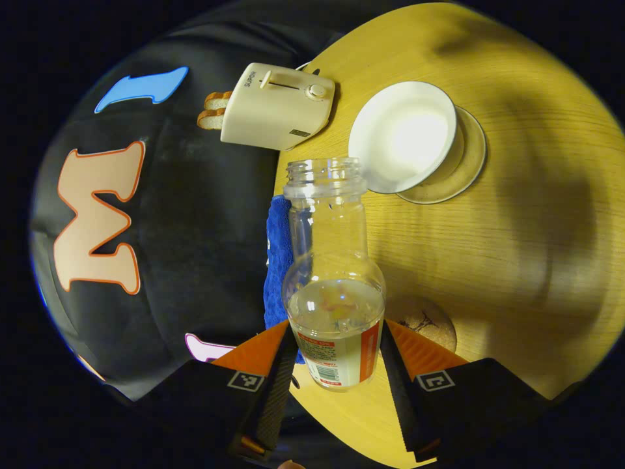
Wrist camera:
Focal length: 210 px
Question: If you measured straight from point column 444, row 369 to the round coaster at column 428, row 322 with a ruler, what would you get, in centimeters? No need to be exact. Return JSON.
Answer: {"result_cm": 8}

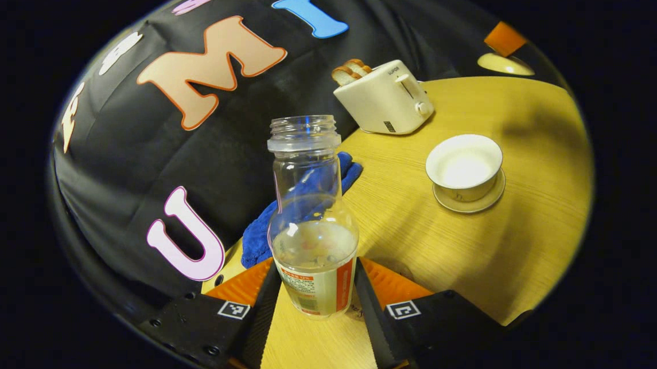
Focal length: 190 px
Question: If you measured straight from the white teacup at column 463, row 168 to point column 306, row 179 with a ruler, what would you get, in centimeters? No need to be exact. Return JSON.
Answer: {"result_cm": 19}

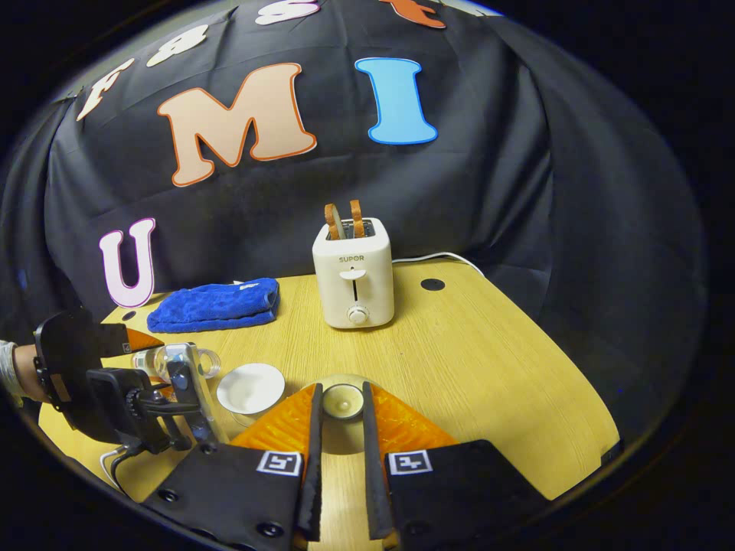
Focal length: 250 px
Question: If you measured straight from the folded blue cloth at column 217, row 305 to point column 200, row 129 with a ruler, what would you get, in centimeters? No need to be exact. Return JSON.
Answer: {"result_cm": 51}

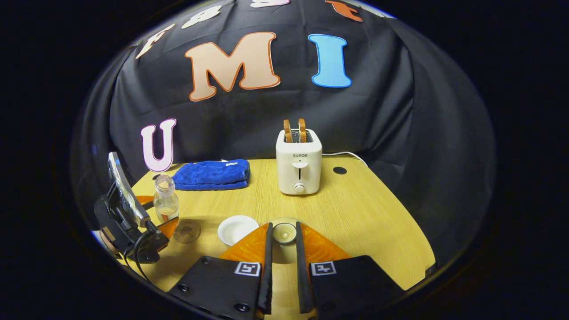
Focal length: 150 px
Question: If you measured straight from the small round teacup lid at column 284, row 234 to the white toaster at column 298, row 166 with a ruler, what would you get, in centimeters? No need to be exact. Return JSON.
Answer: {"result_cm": 24}

